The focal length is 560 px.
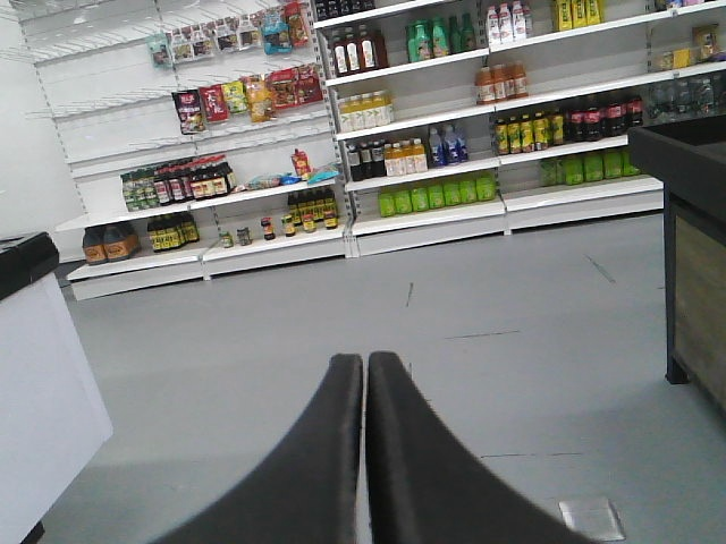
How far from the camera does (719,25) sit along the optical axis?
306.4cm

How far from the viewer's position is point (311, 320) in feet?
8.434

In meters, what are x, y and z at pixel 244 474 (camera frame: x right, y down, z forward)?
(-0.332, 0.627, 1.616)

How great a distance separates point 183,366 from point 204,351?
4.79 inches

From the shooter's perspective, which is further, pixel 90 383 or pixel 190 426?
pixel 190 426

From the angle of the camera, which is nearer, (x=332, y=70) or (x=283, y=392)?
(x=283, y=392)

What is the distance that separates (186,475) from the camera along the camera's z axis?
1661 millimetres

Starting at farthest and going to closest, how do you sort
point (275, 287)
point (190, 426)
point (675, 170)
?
point (275, 287) > point (190, 426) > point (675, 170)

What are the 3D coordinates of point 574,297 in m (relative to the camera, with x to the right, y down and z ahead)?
(0.868, 0.172, 2.288)

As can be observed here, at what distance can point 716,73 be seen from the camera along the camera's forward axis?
2.971 metres

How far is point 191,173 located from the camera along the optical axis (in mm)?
3423

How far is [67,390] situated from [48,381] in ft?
0.203

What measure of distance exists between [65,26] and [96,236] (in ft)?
4.213

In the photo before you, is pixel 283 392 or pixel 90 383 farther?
pixel 283 392

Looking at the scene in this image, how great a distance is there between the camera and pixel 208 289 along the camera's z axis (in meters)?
3.278

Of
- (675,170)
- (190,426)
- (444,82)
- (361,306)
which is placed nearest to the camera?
(675,170)

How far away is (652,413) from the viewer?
1541 mm

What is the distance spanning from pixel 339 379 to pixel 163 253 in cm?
377.3

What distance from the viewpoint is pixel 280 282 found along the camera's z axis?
10.306ft

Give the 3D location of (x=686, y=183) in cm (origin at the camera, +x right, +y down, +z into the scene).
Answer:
(69.6, -15.5, 120.7)

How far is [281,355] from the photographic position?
229.2cm

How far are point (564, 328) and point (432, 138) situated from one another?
1534mm

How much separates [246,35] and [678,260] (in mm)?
2737
